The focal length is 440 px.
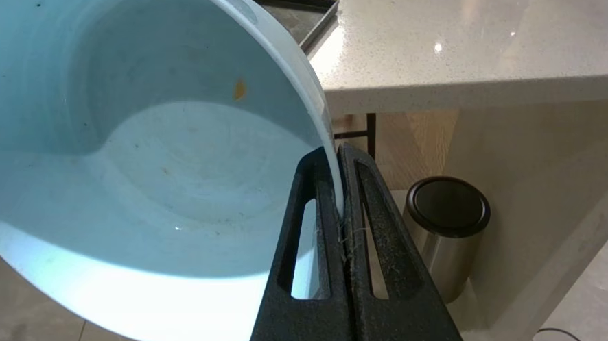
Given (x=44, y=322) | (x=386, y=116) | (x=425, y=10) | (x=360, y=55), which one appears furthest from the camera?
(x=386, y=116)

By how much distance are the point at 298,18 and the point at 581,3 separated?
445 millimetres

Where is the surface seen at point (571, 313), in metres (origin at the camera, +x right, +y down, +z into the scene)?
(0.743, 0.401, 1.218)

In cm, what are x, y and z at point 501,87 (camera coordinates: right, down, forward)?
(24.0, -10.1, 53.8)

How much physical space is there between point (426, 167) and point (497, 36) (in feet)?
3.621

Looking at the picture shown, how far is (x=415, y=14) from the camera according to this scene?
0.663m

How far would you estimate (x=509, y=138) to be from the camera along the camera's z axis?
1.016m

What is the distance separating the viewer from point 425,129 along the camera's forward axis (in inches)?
73.03

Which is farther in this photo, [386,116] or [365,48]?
[386,116]

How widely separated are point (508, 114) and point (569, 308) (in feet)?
2.052

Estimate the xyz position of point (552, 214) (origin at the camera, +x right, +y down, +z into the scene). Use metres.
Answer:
(0.493, 0.089, 0.876)

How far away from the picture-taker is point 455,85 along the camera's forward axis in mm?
532

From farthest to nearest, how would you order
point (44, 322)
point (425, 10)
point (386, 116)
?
point (386, 116)
point (44, 322)
point (425, 10)

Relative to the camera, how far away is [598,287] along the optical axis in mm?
1273

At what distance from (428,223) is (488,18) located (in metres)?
0.544

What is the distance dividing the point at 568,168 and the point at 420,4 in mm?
421

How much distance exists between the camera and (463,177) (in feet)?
4.184

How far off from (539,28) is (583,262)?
461 mm

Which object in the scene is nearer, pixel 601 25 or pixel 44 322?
pixel 601 25

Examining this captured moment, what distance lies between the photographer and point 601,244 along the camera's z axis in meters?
0.789

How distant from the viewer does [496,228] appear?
110.0 cm

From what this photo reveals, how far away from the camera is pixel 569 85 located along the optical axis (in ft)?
1.783
